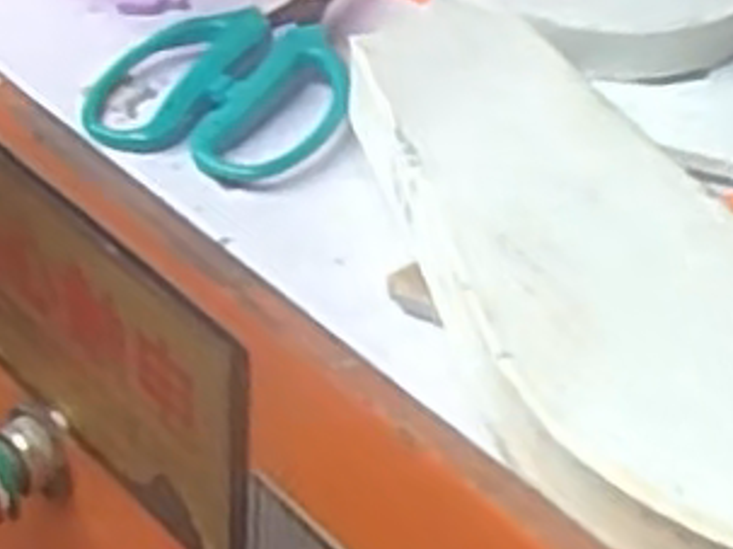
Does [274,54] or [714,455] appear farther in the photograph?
[274,54]

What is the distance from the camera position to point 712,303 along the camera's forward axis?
1.364 ft

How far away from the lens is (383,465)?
0.41m

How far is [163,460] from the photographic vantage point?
51.5 centimetres

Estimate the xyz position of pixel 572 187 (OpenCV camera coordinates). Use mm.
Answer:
(59, -25, 453)

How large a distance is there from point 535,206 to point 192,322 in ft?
0.36

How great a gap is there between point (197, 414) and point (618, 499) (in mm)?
162

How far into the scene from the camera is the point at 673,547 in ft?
1.19

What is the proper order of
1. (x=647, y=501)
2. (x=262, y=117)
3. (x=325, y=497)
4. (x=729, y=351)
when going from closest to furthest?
(x=647, y=501) < (x=729, y=351) < (x=325, y=497) < (x=262, y=117)

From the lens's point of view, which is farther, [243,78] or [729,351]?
[243,78]

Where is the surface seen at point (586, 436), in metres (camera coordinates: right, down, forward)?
(0.051, 0.038, 0.372)

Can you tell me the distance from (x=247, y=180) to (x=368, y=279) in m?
0.06

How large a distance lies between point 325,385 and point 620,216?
98 mm

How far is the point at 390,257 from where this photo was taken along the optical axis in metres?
0.47

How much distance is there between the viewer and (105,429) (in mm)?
548

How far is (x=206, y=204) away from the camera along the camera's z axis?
19.41 inches

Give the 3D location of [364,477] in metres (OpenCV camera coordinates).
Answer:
(-0.001, 0.055, 0.426)

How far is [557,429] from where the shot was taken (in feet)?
1.23

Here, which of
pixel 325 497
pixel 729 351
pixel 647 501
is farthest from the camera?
pixel 325 497

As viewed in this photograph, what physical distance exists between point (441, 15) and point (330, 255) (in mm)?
122

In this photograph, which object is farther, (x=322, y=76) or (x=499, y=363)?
(x=322, y=76)

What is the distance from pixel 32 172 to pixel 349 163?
105 mm

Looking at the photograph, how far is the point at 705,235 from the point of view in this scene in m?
0.44
